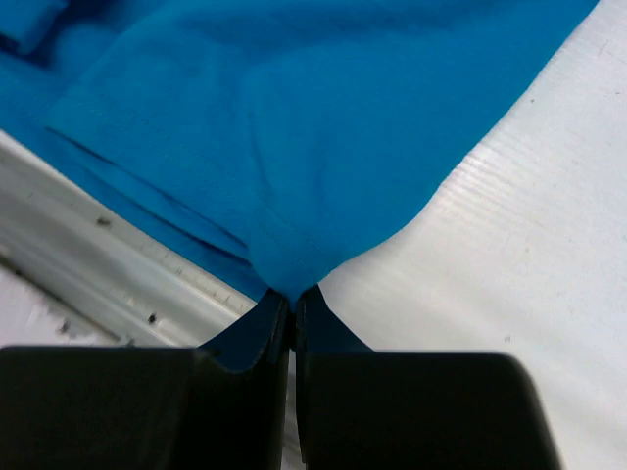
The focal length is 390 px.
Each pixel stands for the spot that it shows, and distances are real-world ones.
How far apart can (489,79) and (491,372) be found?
0.155m

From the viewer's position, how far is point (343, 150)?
154mm

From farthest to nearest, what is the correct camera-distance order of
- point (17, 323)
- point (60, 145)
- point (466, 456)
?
point (17, 323), point (60, 145), point (466, 456)

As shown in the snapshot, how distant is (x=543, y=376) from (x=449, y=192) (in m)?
0.090

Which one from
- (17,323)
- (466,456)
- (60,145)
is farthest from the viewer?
(17,323)

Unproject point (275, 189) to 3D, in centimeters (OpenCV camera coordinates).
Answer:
(-1.5, -2.0, 14.8)

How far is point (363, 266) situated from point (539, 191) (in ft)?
0.266

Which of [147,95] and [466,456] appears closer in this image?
[466,456]

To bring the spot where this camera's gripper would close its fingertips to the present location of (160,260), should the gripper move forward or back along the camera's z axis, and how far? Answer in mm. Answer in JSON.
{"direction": "forward", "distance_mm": 29}

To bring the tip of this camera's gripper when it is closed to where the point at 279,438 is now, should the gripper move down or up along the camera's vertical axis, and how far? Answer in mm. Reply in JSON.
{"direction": "down", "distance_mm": 23}

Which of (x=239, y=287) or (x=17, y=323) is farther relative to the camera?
(x=17, y=323)

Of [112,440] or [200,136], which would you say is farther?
[200,136]

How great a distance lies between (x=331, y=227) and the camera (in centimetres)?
14.8

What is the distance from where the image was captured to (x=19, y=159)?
18.2 cm

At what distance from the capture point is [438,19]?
0.152 metres

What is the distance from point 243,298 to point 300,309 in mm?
76

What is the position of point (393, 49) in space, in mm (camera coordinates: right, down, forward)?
(32, -77, 153)

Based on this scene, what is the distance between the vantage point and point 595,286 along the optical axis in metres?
0.162

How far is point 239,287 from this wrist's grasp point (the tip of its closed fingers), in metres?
0.024

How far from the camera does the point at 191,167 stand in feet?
0.488

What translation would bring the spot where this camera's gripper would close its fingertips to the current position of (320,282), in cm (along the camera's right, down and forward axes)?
(0.9, 0.2, 2.2)

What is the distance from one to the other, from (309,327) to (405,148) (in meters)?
0.094

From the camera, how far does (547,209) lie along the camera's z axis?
16.2 cm

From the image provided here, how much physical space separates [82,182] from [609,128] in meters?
0.219

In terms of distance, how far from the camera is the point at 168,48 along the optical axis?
152 millimetres

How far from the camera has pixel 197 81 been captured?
15.4 cm

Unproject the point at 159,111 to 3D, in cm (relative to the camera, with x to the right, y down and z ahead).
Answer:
(-6.2, -5.2, 15.2)
